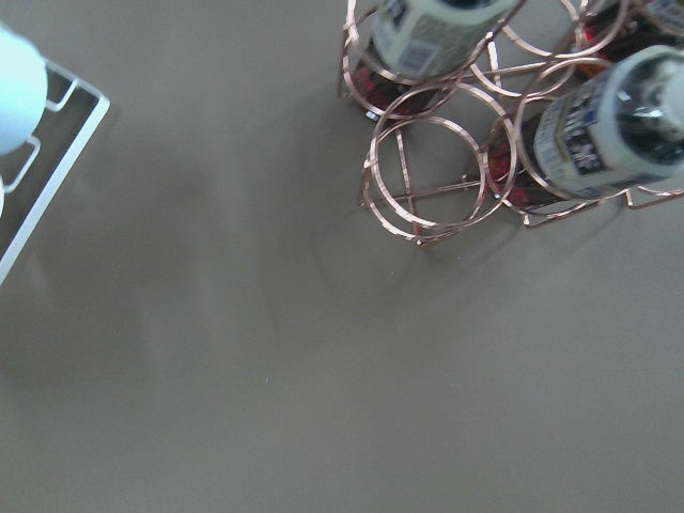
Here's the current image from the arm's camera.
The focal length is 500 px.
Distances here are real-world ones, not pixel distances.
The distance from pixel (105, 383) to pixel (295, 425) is 14 cm.
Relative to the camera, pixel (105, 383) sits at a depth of 35 cm.
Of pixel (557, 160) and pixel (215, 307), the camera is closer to pixel (557, 160).
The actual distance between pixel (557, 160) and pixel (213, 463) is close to 30 cm.
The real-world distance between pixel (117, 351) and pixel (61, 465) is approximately 9 cm.
